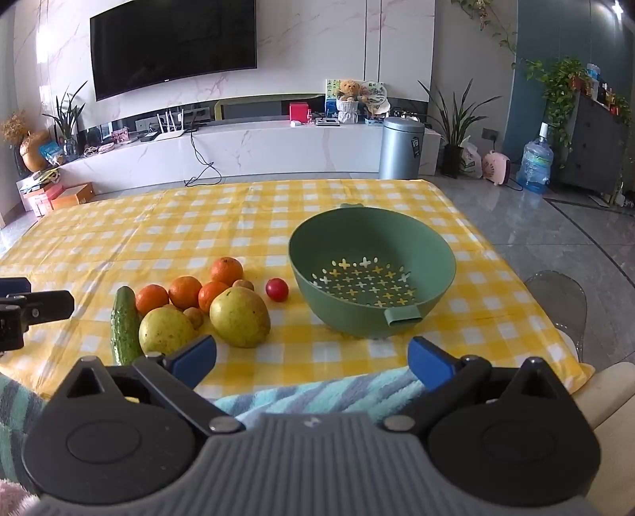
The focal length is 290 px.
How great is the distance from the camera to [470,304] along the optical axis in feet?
1.237

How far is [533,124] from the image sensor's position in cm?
185.4

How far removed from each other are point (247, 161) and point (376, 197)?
1389mm

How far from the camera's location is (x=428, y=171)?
1901 millimetres

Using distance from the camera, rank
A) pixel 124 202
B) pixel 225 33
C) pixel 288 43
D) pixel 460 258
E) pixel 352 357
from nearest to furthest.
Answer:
pixel 352 357
pixel 460 258
pixel 124 202
pixel 225 33
pixel 288 43

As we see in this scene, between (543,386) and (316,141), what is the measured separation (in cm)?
187.9

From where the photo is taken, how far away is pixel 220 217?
0.563 meters

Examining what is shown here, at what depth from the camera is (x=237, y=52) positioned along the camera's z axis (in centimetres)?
147.0

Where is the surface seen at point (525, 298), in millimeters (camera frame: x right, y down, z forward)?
(335, 49, 379)

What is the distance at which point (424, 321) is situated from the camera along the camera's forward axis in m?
0.356

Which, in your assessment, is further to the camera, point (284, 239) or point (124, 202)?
point (124, 202)

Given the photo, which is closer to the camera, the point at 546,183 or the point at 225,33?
the point at 225,33

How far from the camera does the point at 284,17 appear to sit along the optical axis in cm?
141.0

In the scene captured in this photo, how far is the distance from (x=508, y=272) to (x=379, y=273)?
9.40 inches

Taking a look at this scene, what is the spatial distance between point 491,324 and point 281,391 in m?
0.293

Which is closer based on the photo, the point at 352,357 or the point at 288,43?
the point at 352,357

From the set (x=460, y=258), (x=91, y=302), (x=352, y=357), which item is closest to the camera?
(x=352, y=357)

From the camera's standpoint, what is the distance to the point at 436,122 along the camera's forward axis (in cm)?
191.2

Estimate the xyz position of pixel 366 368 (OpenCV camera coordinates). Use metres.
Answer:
(0.058, 0.109, 0.306)

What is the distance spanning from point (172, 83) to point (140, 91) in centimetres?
26.4

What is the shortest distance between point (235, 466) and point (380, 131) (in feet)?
6.446

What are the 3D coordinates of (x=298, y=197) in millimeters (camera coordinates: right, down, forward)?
(-31, -152, 633)

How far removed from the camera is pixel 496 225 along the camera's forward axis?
1.413m
